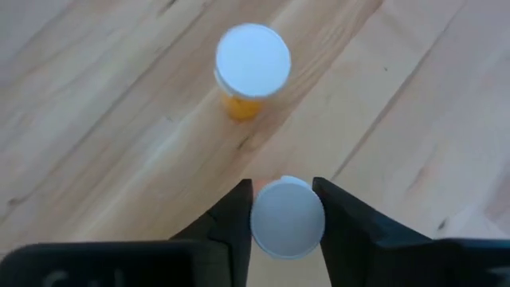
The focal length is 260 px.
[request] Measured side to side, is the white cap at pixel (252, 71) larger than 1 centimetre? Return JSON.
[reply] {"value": true}
